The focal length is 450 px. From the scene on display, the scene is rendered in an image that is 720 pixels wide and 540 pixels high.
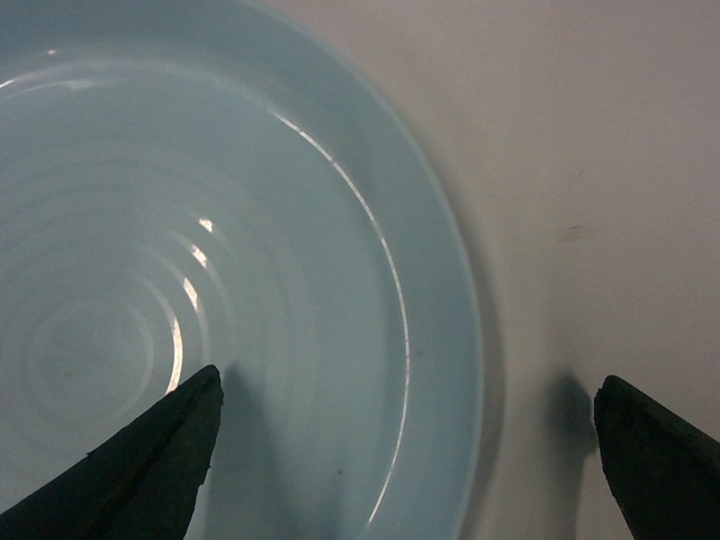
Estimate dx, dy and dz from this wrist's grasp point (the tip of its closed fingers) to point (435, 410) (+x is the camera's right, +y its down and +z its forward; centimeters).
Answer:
(0.7, 0.8, 0.4)

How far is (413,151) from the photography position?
112 millimetres

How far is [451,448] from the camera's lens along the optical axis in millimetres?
104

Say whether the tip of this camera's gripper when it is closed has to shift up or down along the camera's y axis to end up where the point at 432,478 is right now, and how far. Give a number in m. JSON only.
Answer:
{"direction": "down", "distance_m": 0.023}

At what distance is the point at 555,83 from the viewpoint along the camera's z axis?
120 millimetres

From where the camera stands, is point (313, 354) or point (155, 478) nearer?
point (155, 478)

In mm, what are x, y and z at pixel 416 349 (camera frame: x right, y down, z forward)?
(12, 17, 108)

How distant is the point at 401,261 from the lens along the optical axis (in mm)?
110

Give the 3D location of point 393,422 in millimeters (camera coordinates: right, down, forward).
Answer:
(6, 33, 105)

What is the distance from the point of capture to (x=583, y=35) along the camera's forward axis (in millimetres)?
122

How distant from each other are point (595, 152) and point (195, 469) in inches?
4.73

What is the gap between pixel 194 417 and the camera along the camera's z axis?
0.084 metres

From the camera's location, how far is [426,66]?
4.65 inches

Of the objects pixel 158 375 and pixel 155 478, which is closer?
pixel 155 478

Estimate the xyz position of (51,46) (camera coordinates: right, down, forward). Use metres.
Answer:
(-0.083, -0.062, 0.118)

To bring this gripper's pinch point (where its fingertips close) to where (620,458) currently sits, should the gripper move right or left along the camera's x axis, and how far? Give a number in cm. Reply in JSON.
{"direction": "right", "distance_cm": 4.1}

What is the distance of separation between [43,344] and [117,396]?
0.022 meters

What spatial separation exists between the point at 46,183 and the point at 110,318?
0.039 meters

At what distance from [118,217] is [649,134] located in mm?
139

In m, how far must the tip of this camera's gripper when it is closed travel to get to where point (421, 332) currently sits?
0.013

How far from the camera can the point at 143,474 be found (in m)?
0.069

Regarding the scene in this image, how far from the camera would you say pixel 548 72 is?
4.75 inches

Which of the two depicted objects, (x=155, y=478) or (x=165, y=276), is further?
(x=165, y=276)

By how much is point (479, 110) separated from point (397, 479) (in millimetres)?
94
